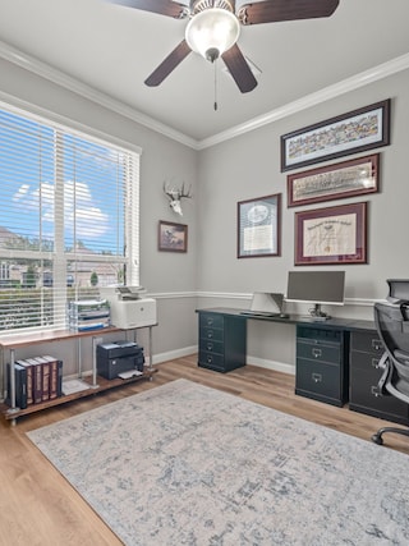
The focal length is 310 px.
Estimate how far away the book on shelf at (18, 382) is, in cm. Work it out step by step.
Opposite edges: (17, 360), (18, 408)
Physical span ≈ 37.7 cm
Span in the image = √((18 - 17)² + (408 - 360)²) = 48 px
Depth = focal length · physical span / span in the image = 310 · 37.7 / 48 = 243.5 cm
